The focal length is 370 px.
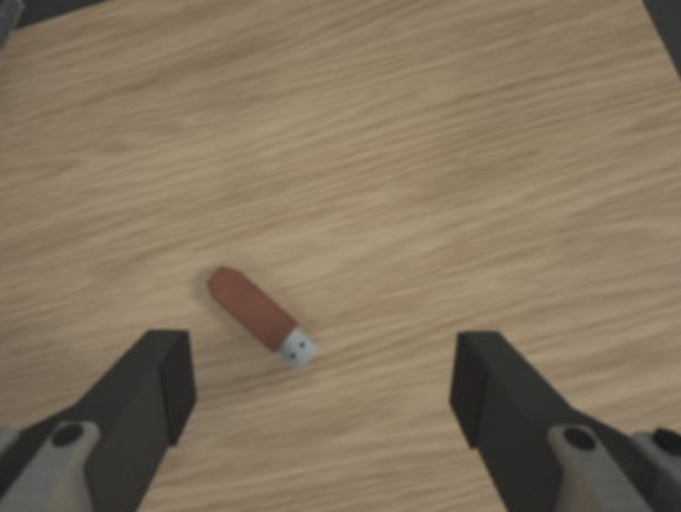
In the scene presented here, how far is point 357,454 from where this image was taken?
14.5cm

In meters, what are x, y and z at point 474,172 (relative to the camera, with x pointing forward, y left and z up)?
(0.156, -0.055, 0.035)

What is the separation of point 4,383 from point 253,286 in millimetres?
117

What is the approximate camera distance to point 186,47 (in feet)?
0.56

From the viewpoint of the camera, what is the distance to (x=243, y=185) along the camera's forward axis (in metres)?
0.16

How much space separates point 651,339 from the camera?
14.6cm

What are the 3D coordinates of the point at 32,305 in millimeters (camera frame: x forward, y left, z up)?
(157, 135, -21)

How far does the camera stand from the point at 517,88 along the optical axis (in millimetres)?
160

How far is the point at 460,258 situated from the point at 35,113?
207 mm

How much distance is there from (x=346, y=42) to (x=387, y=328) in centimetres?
12.8

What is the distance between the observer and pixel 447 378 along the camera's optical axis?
14.7cm

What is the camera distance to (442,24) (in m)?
0.17

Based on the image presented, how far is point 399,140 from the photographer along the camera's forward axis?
15.9 centimetres
